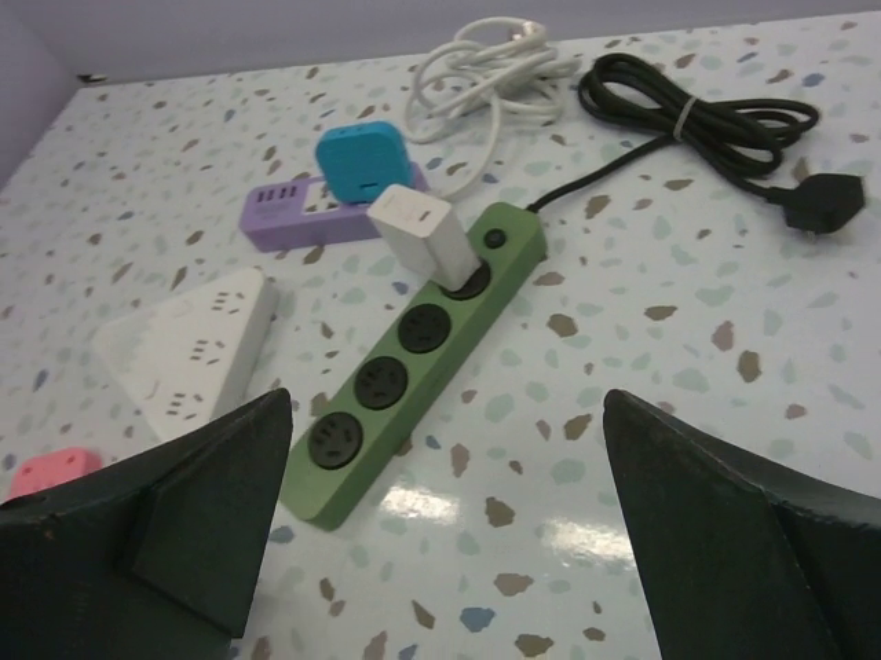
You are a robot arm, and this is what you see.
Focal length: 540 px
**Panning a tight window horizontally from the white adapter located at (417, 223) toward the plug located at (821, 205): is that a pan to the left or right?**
right

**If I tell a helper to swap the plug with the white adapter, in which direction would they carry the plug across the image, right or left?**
left

